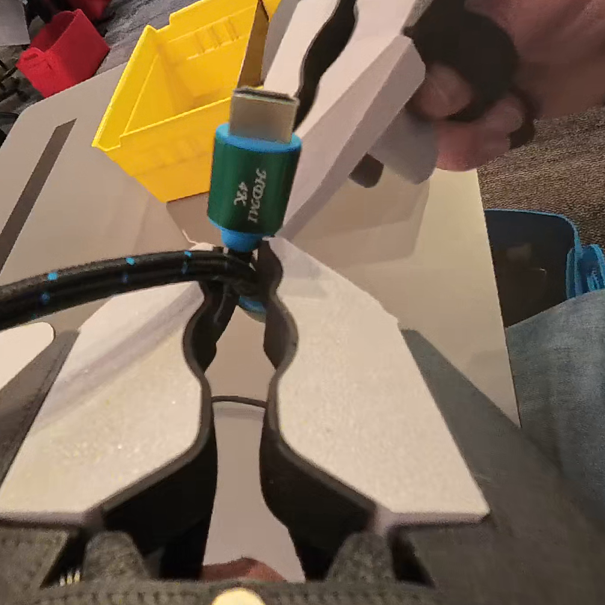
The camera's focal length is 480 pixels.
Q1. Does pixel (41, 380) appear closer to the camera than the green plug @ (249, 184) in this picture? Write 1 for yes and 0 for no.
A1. 1

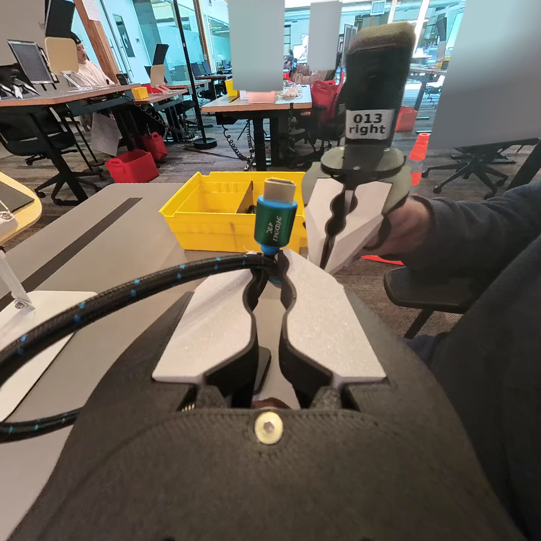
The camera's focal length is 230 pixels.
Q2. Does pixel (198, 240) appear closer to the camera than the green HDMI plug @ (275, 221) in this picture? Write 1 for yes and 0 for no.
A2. 0

